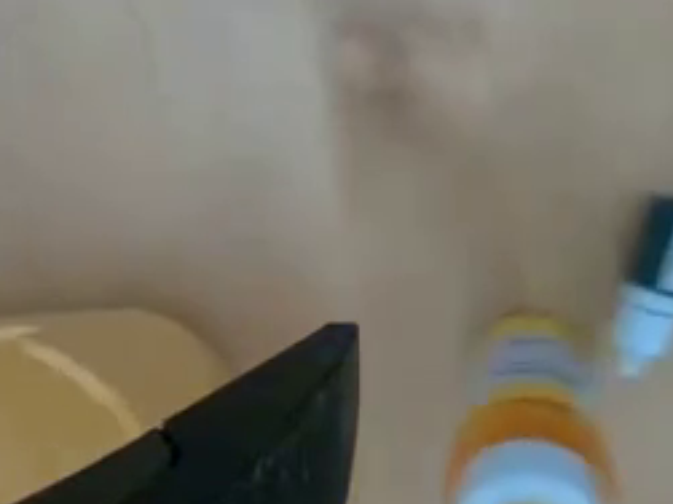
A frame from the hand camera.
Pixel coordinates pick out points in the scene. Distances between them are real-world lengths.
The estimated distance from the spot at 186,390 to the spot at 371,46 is 10 cm.
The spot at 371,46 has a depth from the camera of 23 cm.
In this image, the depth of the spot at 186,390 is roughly 22 cm.
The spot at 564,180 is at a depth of 23 cm.
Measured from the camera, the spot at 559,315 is 24 cm away.
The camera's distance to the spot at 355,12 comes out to 23 cm.
